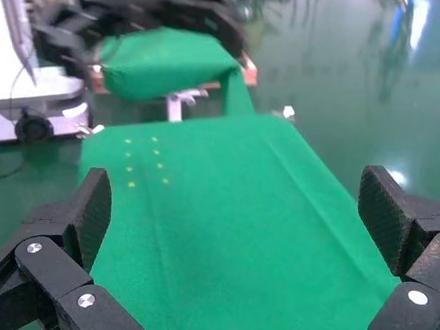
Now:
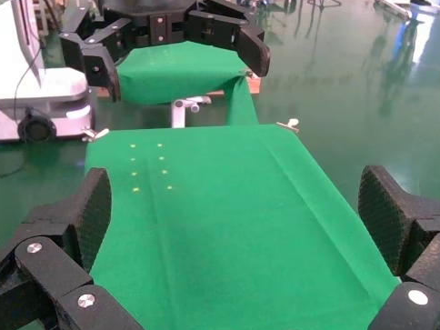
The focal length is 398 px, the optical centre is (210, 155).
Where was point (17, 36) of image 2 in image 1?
[10, 36]
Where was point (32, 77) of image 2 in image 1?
[26, 77]
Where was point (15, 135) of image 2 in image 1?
[13, 136]
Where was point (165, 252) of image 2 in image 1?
[162, 247]
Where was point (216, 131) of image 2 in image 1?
[211, 123]
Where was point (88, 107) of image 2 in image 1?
[84, 105]
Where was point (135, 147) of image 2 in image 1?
[131, 143]
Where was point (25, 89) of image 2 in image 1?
[21, 89]
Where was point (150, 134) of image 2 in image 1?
[145, 128]
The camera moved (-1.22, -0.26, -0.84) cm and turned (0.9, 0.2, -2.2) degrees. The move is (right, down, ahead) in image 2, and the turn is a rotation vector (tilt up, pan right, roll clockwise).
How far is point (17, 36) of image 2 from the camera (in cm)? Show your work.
Match in image 1: (10, 36)
Lens distortion: small
Without the rotation = (10, 36) rotated by (-0.9, -0.2, 2.2) degrees = (14, 35)
Parallax in x = 14 - 17 = -3 px, too small to triangulate
Estimated depth ≈ 185.4 cm
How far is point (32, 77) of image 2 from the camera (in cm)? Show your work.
Match in image 1: (26, 77)
Lens distortion: small
Without the rotation = (26, 77) rotated by (-0.9, -0.2, 2.2) degrees = (28, 76)
Parallax in x = 28 - 32 = -4 px, too small to triangulate
Estimated depth ≈ 194.5 cm
